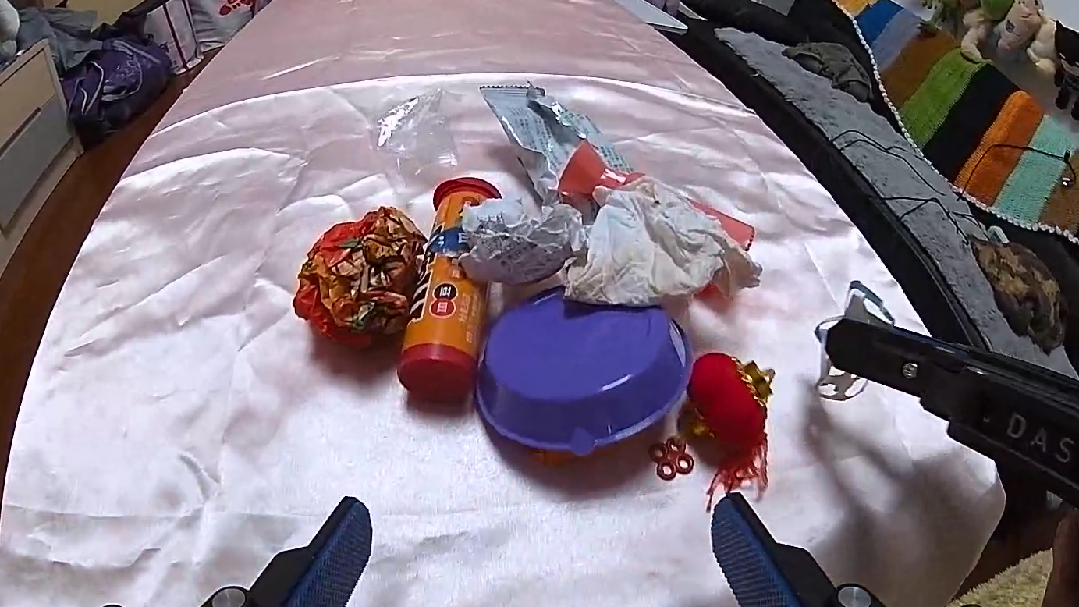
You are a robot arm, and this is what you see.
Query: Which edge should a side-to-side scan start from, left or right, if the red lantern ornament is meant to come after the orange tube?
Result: Left.
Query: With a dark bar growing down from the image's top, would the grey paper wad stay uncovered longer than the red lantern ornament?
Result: No.
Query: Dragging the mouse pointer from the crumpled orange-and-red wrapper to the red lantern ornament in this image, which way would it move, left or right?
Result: Right.
